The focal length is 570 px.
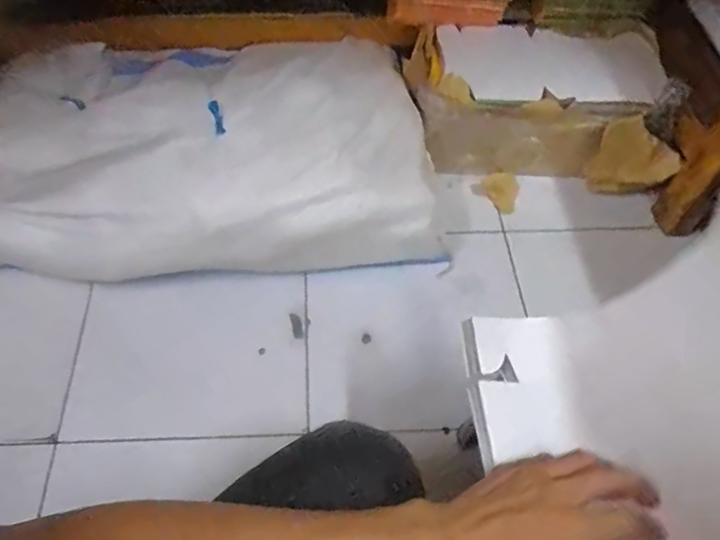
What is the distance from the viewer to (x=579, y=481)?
0.400m

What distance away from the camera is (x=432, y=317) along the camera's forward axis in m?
0.796

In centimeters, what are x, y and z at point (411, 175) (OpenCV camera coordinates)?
(7.1, -13.0, 79.4)

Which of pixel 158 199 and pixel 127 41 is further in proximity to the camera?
pixel 127 41

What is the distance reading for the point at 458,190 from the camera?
91.6 centimetres

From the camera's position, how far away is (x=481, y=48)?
0.959m

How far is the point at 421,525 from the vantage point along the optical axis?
1.258ft

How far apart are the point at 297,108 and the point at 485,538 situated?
1.901 feet

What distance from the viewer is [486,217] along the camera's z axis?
2.955ft

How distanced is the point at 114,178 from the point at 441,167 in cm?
54.5

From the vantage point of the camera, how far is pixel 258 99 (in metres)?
0.774

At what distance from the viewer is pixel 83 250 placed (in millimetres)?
742

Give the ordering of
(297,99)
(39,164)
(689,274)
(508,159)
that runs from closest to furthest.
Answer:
(689,274), (39,164), (297,99), (508,159)

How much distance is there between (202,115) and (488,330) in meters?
0.470

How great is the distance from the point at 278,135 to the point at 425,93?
0.265 m

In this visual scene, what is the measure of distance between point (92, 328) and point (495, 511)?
2.026 ft

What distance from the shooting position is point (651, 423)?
522mm

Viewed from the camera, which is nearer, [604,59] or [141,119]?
[141,119]

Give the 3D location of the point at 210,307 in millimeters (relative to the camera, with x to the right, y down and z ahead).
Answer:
(-203, 50, 763)

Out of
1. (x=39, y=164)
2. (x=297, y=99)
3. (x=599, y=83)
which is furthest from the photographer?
(x=599, y=83)

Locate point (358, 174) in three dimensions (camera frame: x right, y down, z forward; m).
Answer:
(-0.003, -0.128, 0.769)

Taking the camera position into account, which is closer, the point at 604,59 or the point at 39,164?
the point at 39,164

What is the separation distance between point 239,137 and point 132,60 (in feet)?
0.906
